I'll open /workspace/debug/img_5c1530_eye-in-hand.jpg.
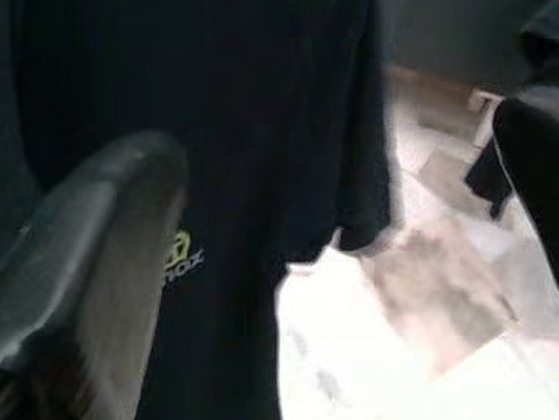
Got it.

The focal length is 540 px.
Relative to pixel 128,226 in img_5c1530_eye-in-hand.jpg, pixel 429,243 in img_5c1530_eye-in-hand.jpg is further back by 110 centimetres.
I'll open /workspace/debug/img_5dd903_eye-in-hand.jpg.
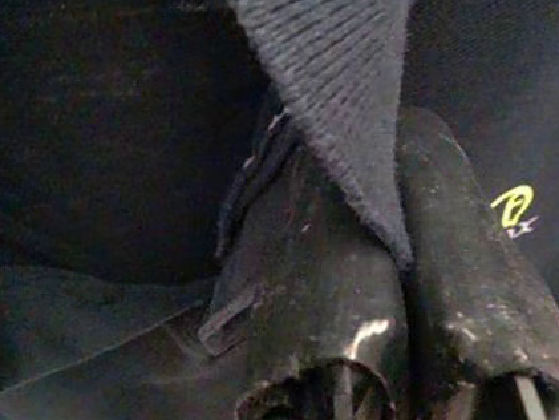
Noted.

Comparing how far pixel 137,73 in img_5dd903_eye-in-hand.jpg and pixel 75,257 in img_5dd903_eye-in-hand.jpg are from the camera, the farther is pixel 75,257 in img_5dd903_eye-in-hand.jpg.
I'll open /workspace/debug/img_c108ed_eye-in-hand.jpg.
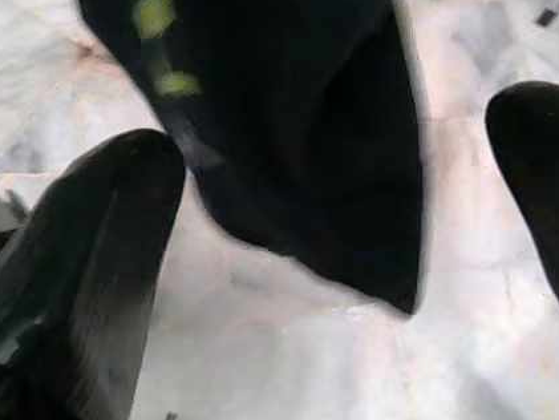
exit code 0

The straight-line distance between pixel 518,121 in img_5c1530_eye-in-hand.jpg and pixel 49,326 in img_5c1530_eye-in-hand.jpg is 8 centimetres.
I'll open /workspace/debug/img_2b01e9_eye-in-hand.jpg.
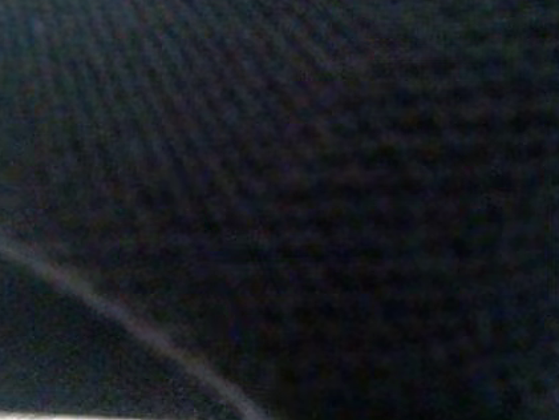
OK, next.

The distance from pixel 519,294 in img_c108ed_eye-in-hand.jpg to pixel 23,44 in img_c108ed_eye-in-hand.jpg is 85 centimetres.
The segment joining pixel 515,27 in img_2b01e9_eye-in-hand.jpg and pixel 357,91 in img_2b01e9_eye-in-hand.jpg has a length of 2 centimetres.
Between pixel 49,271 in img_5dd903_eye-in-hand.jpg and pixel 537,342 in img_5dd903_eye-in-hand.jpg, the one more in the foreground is pixel 537,342 in img_5dd903_eye-in-hand.jpg.
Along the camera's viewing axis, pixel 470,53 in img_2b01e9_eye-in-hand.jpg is 7 centimetres out.
